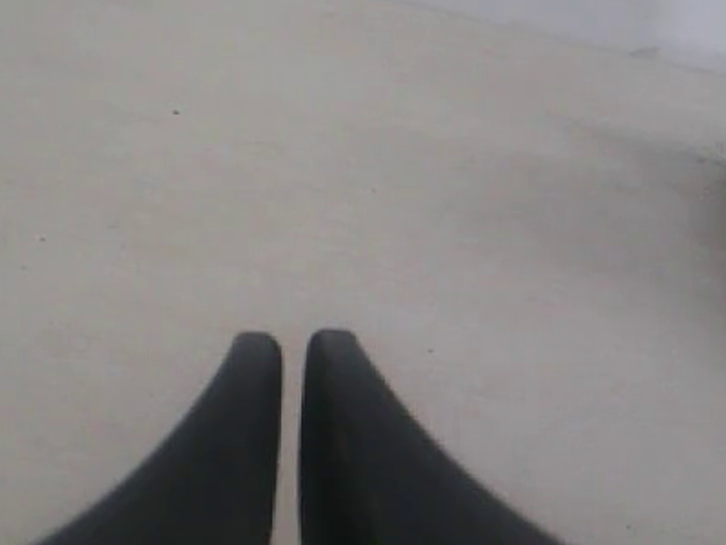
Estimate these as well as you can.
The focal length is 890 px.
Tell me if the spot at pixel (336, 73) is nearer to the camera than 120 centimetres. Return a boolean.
True
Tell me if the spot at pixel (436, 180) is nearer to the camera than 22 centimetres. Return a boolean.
False
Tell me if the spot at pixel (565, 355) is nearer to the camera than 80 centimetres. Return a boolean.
True
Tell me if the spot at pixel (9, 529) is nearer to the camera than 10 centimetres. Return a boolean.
False
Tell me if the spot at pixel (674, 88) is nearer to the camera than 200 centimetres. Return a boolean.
True
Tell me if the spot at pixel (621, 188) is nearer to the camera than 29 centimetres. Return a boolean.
False
